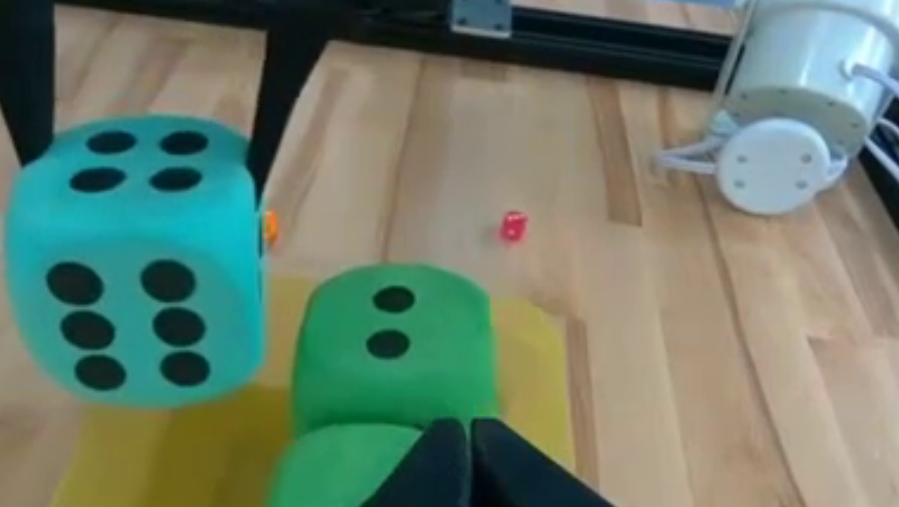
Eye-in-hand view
How far should the jaws open to grab the teal die at pixel 131,215? Tell me briefly.
Answer: The true width of the teal die at pixel 131,215 is 0.076 m.
How much distance separates the camera from the teal die at pixel 131,215? Tell me briefly.
Answer: From the lens, the teal die at pixel 131,215 is about 0.235 m away.
